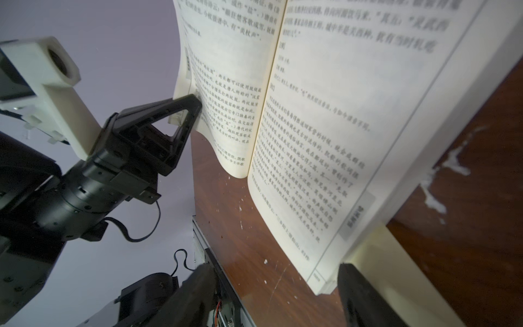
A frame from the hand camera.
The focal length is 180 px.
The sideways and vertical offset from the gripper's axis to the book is 34 mm to the right and 77 mm up.
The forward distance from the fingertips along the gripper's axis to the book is 39 mm.
